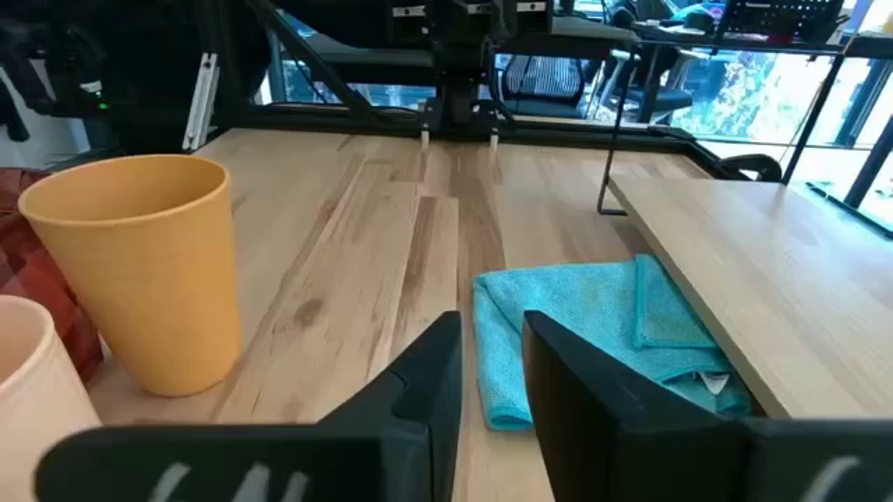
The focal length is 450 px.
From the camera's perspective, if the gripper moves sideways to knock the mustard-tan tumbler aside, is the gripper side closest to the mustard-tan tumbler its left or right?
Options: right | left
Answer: left
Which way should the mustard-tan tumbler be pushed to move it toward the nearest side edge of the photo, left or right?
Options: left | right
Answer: left
